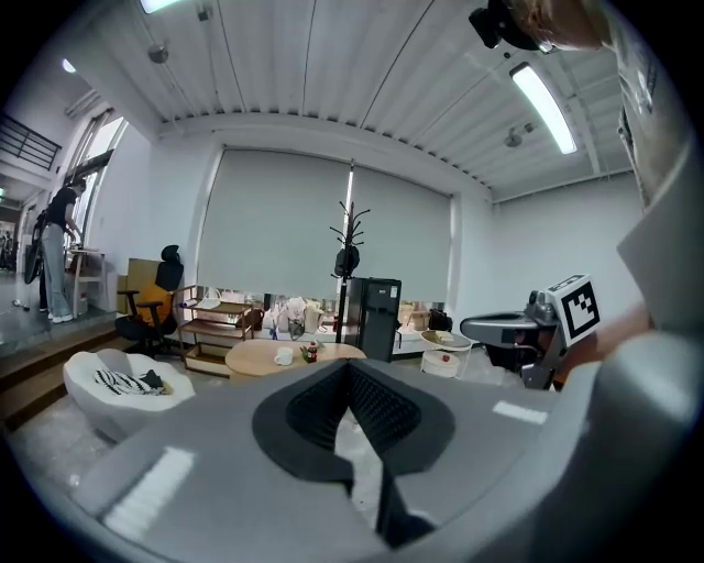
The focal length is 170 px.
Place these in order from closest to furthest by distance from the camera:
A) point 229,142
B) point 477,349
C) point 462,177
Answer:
1. point 229,142
2. point 462,177
3. point 477,349

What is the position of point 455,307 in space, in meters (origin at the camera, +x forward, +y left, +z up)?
(2.350, -1.681, -0.441)

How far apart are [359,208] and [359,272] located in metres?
0.856

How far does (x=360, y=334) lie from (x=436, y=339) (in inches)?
41.08

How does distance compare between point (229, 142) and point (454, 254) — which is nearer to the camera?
point (229, 142)

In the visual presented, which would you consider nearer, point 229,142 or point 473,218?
point 229,142

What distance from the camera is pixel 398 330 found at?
2209 millimetres

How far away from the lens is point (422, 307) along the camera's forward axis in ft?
8.162

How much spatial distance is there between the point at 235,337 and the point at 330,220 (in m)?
1.666

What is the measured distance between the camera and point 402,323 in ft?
7.502

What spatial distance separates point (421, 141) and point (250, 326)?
3.163 meters

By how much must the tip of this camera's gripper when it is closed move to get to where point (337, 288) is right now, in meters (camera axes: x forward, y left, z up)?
(1.986, 0.163, -0.063)

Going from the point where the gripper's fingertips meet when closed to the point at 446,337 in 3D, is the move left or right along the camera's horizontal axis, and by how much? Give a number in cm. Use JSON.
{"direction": "right", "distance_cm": 115.8}

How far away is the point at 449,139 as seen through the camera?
1646 millimetres

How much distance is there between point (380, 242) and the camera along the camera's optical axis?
2.202 metres

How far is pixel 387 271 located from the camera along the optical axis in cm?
224.4

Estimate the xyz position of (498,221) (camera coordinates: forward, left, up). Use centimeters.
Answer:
(251.9, -292.8, 113.8)

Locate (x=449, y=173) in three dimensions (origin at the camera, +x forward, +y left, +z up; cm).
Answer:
(214.0, -158.2, 168.6)

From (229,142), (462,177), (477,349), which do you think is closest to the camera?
(229,142)

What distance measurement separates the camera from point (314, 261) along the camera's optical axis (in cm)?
201.2

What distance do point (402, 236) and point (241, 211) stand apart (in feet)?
7.090

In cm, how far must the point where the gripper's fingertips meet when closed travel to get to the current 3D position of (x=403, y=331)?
235.3

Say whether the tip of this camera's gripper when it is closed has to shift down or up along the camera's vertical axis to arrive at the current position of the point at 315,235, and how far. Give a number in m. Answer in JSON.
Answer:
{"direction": "up", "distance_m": 0.595}

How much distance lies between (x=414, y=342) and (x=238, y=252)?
2604 millimetres

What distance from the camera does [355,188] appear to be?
209.8 centimetres

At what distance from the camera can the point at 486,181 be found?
2.264 meters

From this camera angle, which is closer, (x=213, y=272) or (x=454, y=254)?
(x=213, y=272)
